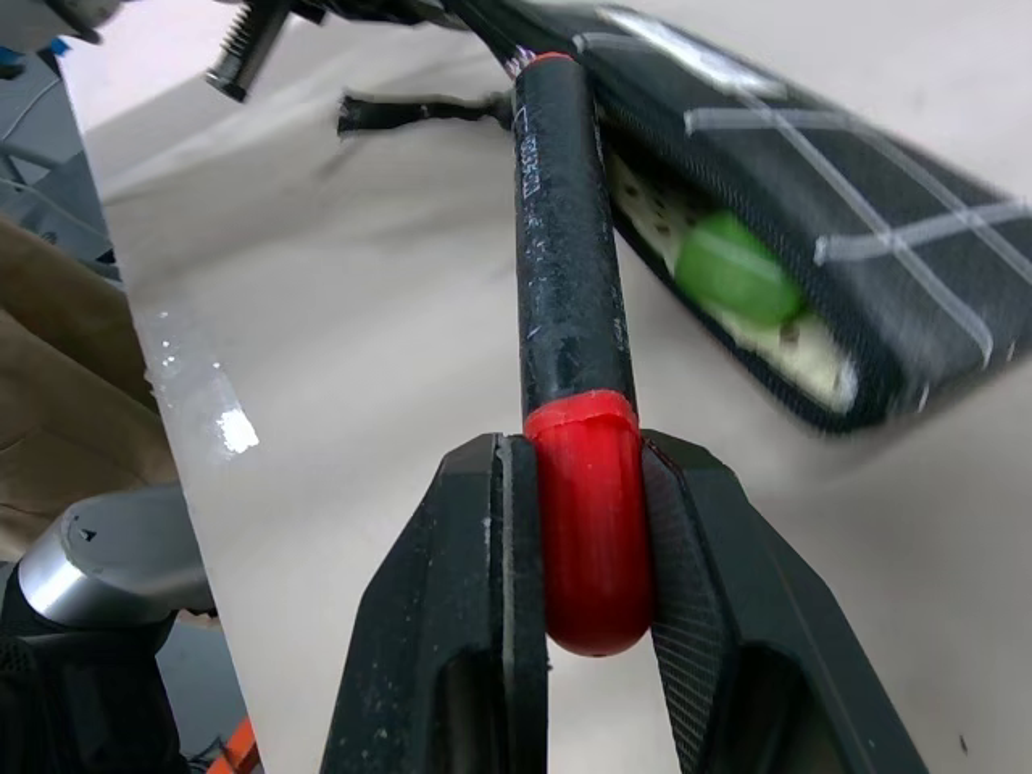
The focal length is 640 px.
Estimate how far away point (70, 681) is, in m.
0.31
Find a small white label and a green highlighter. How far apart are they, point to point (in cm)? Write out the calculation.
Small white label: at (726, 73), depth ≈ 14.8 cm
Green highlighter: at (726, 266), depth ≈ 12.8 cm
Offset in the image plane ≈ 5.0 cm
Depth offset = 14.8 - 12.8 = 2.0 cm
Distance = √(offset in the image plane² + depth offset²) = √(5.0² + 2.0²) = 5.4 cm
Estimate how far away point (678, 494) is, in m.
0.07
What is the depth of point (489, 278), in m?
0.23
